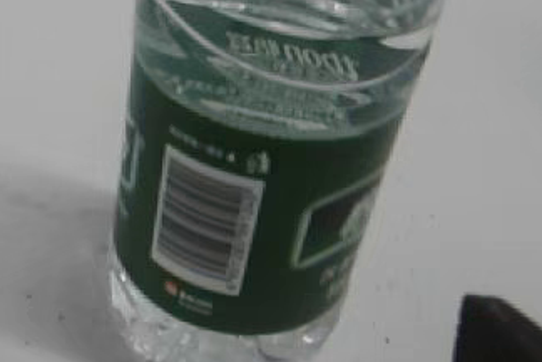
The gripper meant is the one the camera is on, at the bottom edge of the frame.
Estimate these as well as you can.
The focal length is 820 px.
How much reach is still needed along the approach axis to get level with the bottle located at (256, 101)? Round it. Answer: Looks like 4 cm.
